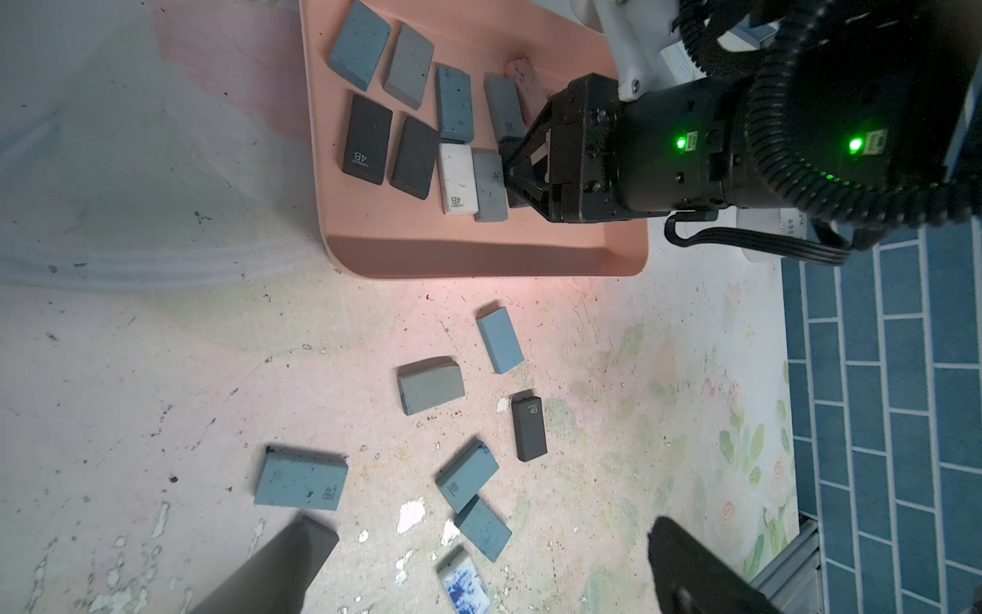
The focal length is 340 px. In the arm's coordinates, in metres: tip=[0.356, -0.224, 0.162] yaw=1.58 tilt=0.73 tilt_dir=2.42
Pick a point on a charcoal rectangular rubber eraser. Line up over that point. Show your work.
Charcoal rectangular rubber eraser: at (366, 148)
Going straight down, the gripper lands at: (361, 423)
Gap right in the image: about -0.001 m
Gap up in the image: about 0.163 m
Image right, in the arm's axes = (cos(yaw), sin(yaw)) = (cos(1.58), sin(1.58)) = (-0.009, 1.000)
Image up, in the arm's axes = (-sin(yaw), cos(yaw)) = (-1.000, -0.009)
Move = gap right * image right + gap up * image up = -0.001 * (-0.009, 1.000) + 0.163 * (-1.000, -0.009) = (-0.163, -0.002) m
Goal = tip + move = (0.356, -0.224) + (-0.163, -0.002) = (0.193, -0.226) m
Length of the move = sqrt((-0.163)^2 + (-0.002)^2) = 0.163 m
Lined up before moving (within 0.02 m)? 0.163 >= 0.02, so no
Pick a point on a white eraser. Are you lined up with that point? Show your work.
White eraser: at (455, 154)
Going straight down, the gripper lands at: (361, 423)
Gap right in the image: about 0.060 m
Gap up in the image: about 0.175 m
Image right, in the arm's axes = (cos(yaw), sin(yaw)) = (cos(1.58), sin(1.58)) = (-0.009, 1.000)
Image up, in the arm's axes = (-sin(yaw), cos(yaw)) = (-1.000, -0.009)
Move = gap right * image right + gap up * image up = 0.060 * (-0.009, 1.000) + 0.175 * (-1.000, -0.009) = (-0.176, 0.058) m
Goal = tip + move = (0.356, -0.224) + (-0.176, 0.058) = (0.180, -0.166) m
Length of the move = sqrt((-0.176)^2 + 0.058^2) = 0.185 m
Lined up (within 0.02 m)? 0.185 >= 0.02, so no
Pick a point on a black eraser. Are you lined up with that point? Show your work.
Black eraser: at (421, 139)
Going straight down, the gripper lands at: (361, 423)
Gap right in the image: about 0.035 m
Gap up in the image: about 0.180 m
Image right, in the arm's axes = (cos(yaw), sin(yaw)) = (cos(1.58), sin(1.58)) = (-0.009, 1.000)
Image up, in the arm's axes = (-sin(yaw), cos(yaw)) = (-1.000, -0.009)
Move = gap right * image right + gap up * image up = 0.035 * (-0.009, 1.000) + 0.180 * (-1.000, -0.009) = (-0.180, 0.033) m
Goal = tip + move = (0.356, -0.224) + (-0.180, 0.033) = (0.176, -0.191) m
Length of the move = sqrt((-0.180)^2 + 0.033^2) = 0.183 m
Lined up (within 0.02 m)? 0.183 >= 0.02, so no
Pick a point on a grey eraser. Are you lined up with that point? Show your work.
Grey eraser: at (404, 86)
Going straight down, the gripper lands at: (361, 423)
Gap right in the image: about 0.022 m
Gap up in the image: about 0.210 m
Image right, in the arm's axes = (cos(yaw), sin(yaw)) = (cos(1.58), sin(1.58)) = (-0.009, 1.000)
Image up, in the arm's axes = (-sin(yaw), cos(yaw)) = (-1.000, -0.009)
Move = gap right * image right + gap up * image up = 0.022 * (-0.009, 1.000) + 0.210 * (-1.000, -0.009) = (-0.210, 0.020) m
Goal = tip + move = (0.356, -0.224) + (-0.210, 0.020) = (0.146, -0.204) m
Length of the move = sqrt((-0.210)^2 + 0.020^2) = 0.211 m
Lined up (within 0.02 m)? 0.211 >= 0.02, so no
